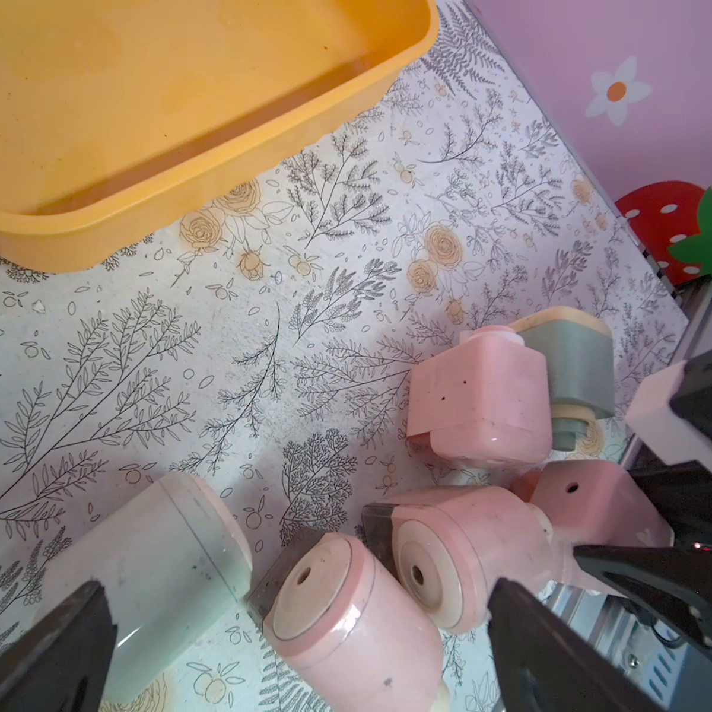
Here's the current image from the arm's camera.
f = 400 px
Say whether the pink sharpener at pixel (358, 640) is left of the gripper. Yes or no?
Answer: no
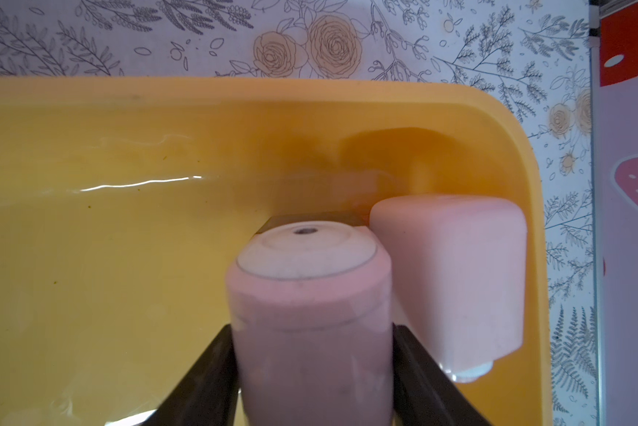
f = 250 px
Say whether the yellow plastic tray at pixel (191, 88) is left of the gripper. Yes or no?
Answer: yes
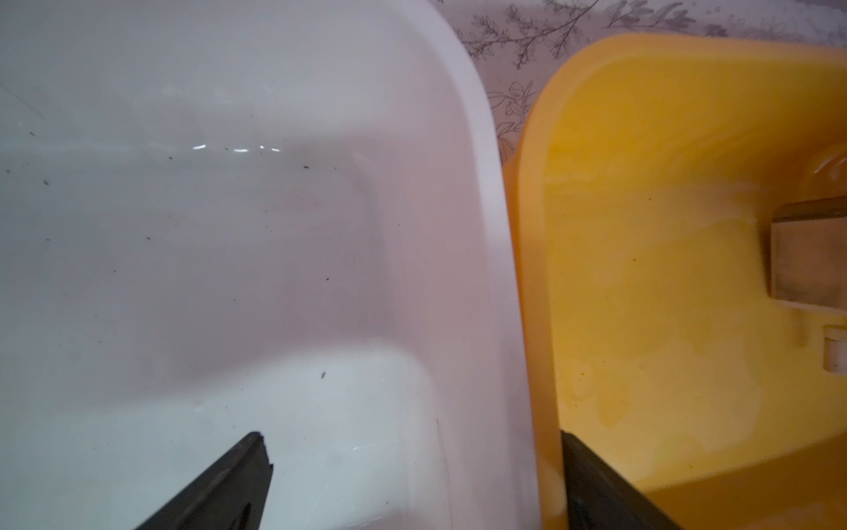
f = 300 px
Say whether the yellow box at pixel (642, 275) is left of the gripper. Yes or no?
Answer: no
